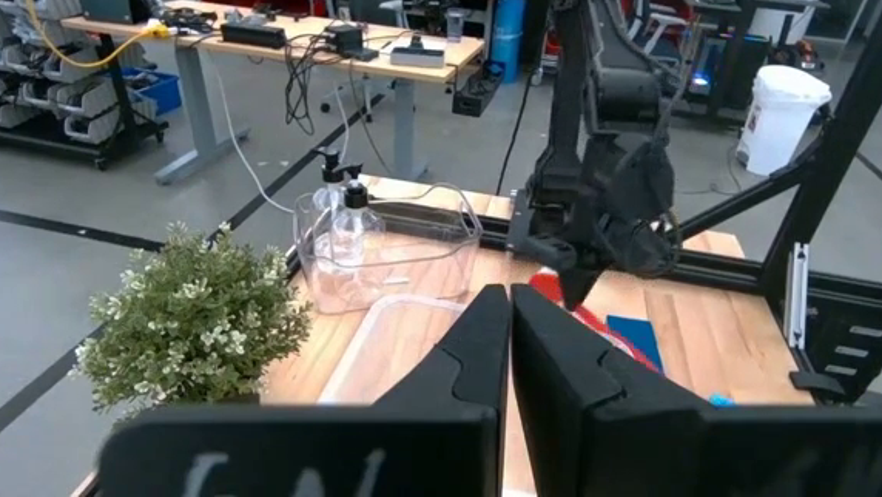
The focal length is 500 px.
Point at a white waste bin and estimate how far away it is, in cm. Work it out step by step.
Location: (791, 93)
Edge pixels: (748, 155), (803, 72)
Apparent size = sqrt((803 - 748)**2 + (155 - 72)**2) = 100 px
Physical size ~ 58.2 cm
Distance = focal length * physical size / apparent size = 500 * 58.2 / 100 = 291.0 cm
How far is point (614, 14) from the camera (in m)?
0.573
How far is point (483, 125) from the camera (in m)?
3.571
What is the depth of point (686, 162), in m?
3.254
